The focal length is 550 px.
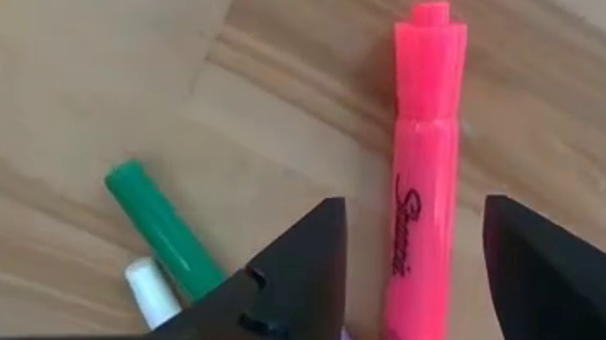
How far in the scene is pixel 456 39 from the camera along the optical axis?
132 mm

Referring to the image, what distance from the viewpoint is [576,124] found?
15.2 cm

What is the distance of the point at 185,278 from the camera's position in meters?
0.161

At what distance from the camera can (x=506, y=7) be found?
0.142m

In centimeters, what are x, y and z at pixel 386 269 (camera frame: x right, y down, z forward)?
(2.6, 3.0, 16.9)

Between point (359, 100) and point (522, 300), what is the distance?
81 mm

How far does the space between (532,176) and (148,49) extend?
0.376 ft

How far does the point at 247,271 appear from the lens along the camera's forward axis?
0.249ft

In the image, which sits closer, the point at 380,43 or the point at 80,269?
the point at 380,43

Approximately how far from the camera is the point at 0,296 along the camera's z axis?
17.4 centimetres

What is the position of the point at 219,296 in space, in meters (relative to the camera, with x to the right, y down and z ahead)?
(-0.010, 0.015, 0.070)

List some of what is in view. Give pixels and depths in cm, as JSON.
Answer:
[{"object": "pink highlighter", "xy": [420, 241], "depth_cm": 14.8}, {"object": "green marker", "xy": [163, 234], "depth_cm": 15.7}]

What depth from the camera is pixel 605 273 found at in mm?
69

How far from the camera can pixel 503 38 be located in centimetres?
14.5

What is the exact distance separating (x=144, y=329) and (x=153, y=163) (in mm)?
54

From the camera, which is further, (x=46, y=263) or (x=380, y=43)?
(x=46, y=263)

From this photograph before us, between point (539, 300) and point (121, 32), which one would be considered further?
point (121, 32)

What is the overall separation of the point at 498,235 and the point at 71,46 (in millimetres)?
118
